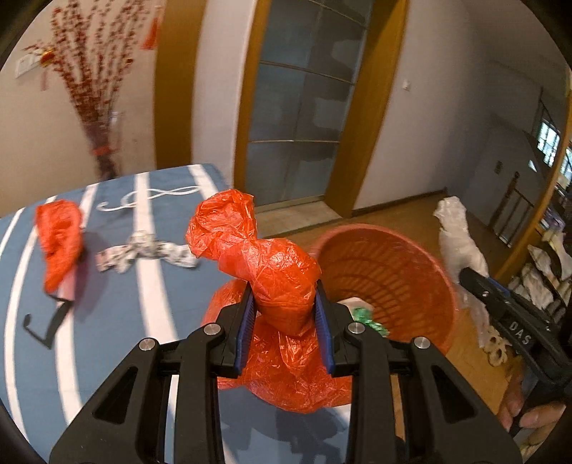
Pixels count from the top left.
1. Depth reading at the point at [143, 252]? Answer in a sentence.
Its depth is about 23.7 cm.
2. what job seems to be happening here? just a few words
putting crumpled bags into a bin
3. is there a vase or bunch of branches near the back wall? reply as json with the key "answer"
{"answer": "yes"}
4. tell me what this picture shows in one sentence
a black gripper holds a crumpled orange bag over a blue and white striped table, with an orange bin beside it and another gripper holding something white and crumpled on the right.
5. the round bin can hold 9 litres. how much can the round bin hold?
it can hold 9 litres.
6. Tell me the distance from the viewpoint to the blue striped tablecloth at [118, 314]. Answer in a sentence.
Its depth is about 17.3 cm.
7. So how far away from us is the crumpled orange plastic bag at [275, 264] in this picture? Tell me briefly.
Looks like 10.4 cm.
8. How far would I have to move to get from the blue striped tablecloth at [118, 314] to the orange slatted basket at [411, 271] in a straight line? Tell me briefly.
Straight line: 48.3 cm.
